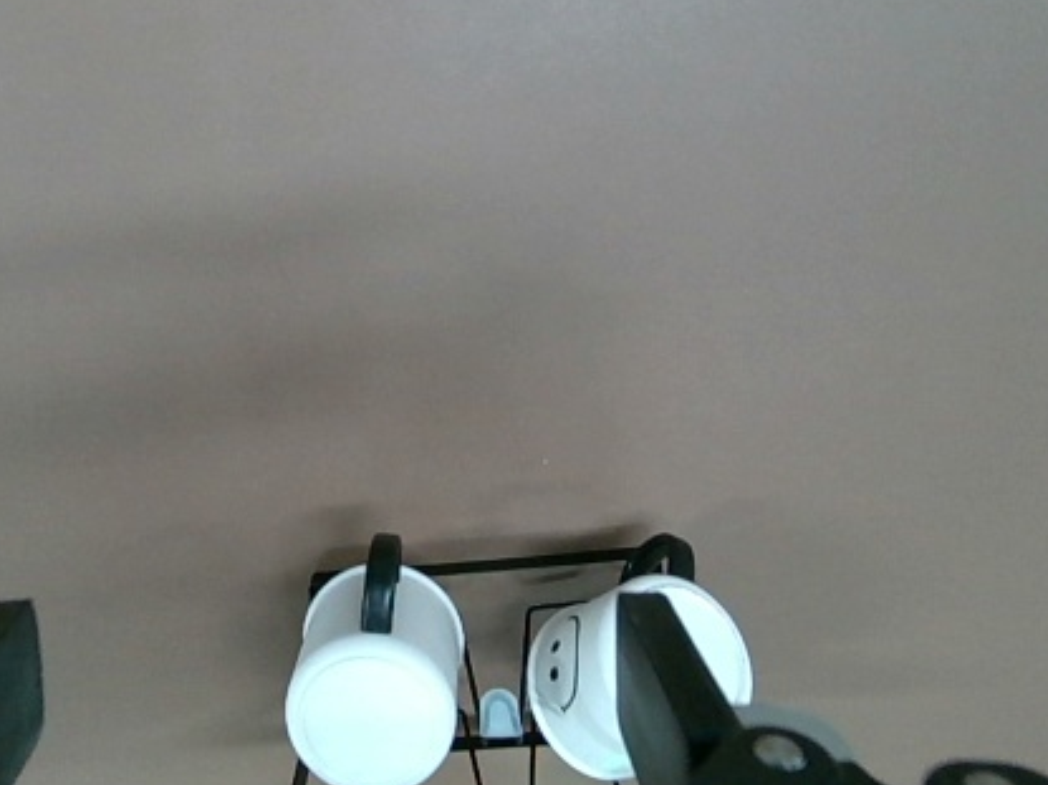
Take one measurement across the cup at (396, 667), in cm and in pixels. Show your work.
Real span ≈ 8.3 cm
Edges: (298, 658), (456, 674)
Span in pixels = √((456 − 298)² + (674 − 658)²) = 159 px
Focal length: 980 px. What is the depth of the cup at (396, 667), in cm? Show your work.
Distance from the camera = focal length × real span ÷ span in pixels = 980 × 8.3 ÷ 159 = 51.2 cm
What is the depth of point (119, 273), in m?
0.608
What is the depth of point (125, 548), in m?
0.645
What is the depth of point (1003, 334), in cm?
58.7
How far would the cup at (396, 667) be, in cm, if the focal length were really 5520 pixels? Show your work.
Distance from the camera = focal length × real span ÷ span in pixels = 5520 × 8.3 ÷ 159 = 288.2 cm
